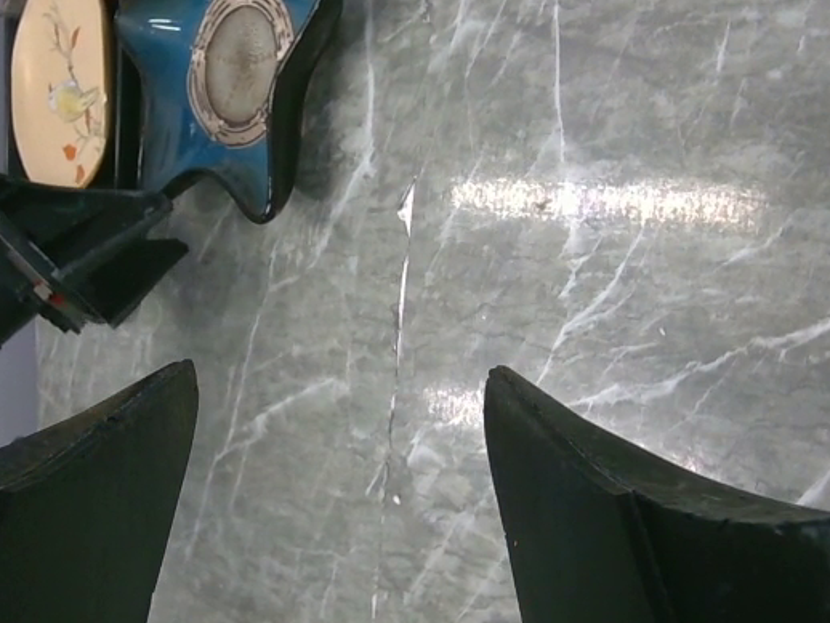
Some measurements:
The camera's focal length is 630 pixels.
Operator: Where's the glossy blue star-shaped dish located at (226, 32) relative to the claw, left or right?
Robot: left
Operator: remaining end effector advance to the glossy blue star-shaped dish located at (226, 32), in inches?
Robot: 12.5
